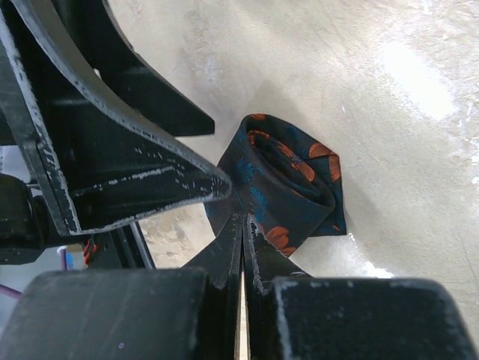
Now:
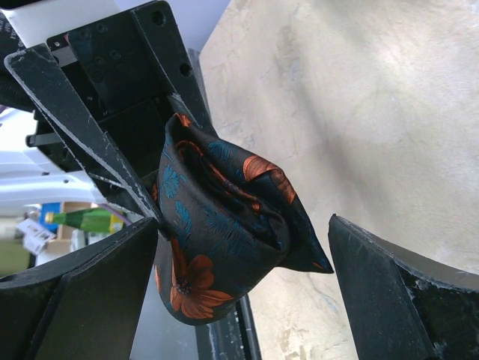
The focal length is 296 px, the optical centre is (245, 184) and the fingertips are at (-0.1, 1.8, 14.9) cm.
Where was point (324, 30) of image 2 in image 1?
[245, 20]
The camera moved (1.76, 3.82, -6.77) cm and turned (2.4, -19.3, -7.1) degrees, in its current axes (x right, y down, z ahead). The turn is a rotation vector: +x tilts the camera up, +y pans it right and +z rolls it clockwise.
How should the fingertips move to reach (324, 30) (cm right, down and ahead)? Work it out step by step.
Same point in image 1: (245, 20)
Lens distortion: small
Corrected for the turn = (245, 20) rotated by (-2.4, 19.3, 7.1) degrees = (368, 33)
Parallax in x = 368 - 324 = 44 px
Pixels from centre = 368 - 245 = 123 px
Depth = (focal length * move right - pixels from centre * move ahead) / parallax = (296 * 1.76 - 123 * (-6.77)) / 44 = (520.96 - (-832.71)) / 44 = 1353.67 / 44 = 30.8 cm
Right of the camera: about 8.3 cm
Down from the camera: about -16.3 cm
From the fingertips = (right, down, depth) - fingertips = (8.3, -16.3, 30.8) - (-0.1, 1.8, 14.9) = (8.4, -18.1, 15.9) cm
Between the fingers? no
